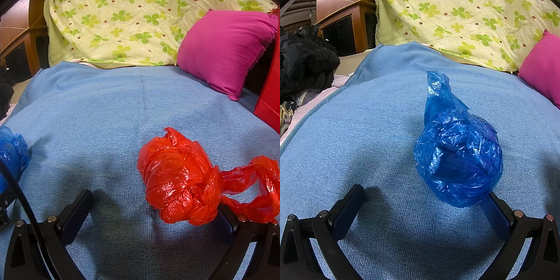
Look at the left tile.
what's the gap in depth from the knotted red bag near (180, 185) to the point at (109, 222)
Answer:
0.021 m
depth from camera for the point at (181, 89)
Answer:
0.271 m
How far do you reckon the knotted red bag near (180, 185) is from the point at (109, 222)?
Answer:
0.066 m
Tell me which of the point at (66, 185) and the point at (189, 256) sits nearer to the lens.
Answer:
The point at (189, 256)
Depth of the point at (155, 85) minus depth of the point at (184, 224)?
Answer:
0.209 m
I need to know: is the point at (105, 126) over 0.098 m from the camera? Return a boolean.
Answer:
True
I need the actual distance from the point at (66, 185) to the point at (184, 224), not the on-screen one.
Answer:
0.118 m
